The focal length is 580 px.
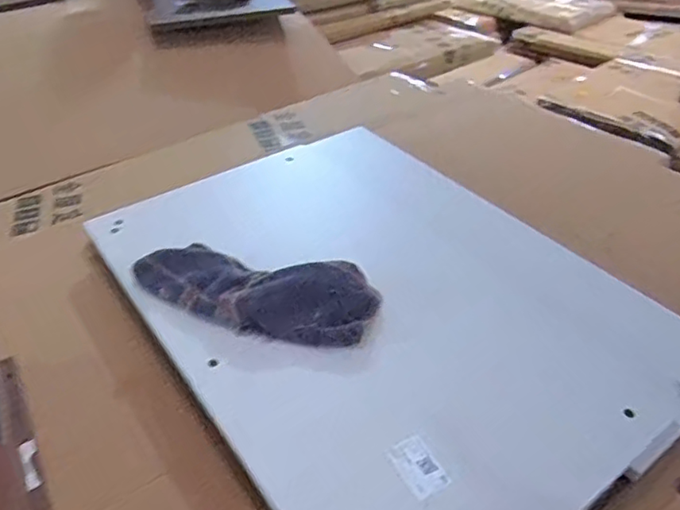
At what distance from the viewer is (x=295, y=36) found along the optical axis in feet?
5.149

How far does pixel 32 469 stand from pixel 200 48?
120.0 cm

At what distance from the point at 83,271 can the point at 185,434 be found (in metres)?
0.338

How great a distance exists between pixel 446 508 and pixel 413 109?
47.71 inches

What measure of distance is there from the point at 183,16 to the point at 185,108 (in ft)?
0.764

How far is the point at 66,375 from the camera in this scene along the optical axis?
725mm

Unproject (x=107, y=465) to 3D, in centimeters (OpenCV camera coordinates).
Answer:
(-26.1, 23.6, 64.8)

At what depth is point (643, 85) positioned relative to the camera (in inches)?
95.40

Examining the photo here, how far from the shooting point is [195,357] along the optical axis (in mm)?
679

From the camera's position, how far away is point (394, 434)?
0.608 meters

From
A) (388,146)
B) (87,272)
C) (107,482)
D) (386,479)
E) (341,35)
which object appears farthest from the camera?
(341,35)

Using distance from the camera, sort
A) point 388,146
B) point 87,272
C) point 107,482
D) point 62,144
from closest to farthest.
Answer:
1. point 107,482
2. point 87,272
3. point 388,146
4. point 62,144

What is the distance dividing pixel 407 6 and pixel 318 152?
3.995 feet

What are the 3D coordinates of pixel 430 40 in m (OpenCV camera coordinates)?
(0.281, -0.671, 1.801)

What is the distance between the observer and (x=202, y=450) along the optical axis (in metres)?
0.654

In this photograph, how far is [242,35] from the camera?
1.543m

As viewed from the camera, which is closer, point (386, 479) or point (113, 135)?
point (386, 479)

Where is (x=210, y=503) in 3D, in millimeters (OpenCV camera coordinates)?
(-136, 260, 610)

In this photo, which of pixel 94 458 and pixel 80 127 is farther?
pixel 80 127

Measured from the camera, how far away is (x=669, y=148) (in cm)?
212.4

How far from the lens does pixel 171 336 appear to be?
0.698 m

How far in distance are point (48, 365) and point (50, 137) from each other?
0.891 m

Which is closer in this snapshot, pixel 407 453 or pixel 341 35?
pixel 407 453
